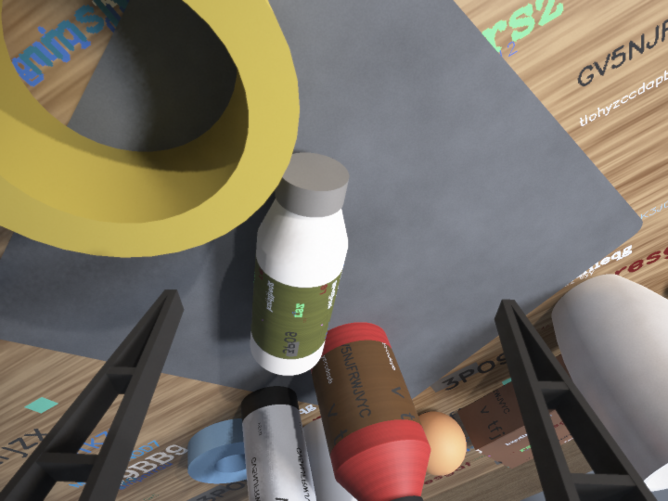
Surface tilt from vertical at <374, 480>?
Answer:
35°.
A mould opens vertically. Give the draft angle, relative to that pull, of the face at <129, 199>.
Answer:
0°.
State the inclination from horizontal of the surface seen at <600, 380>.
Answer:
84°.
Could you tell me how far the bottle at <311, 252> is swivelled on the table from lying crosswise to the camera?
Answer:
80°.
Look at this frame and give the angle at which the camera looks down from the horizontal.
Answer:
45°.
